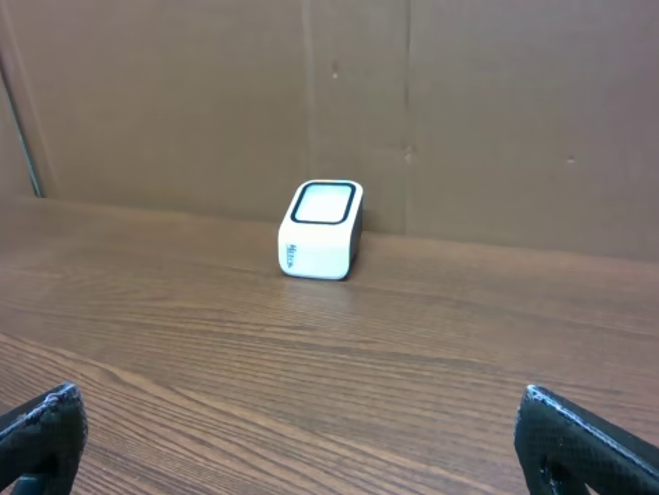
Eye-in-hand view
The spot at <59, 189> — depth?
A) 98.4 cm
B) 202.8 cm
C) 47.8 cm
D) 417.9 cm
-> A
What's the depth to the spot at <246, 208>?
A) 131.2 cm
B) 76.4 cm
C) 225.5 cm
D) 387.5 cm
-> B
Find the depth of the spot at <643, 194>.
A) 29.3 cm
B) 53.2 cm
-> B
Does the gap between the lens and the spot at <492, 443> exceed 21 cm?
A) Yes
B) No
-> A
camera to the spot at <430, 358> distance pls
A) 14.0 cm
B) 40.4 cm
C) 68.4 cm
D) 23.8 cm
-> B
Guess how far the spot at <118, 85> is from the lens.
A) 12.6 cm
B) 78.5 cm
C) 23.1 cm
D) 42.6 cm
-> B
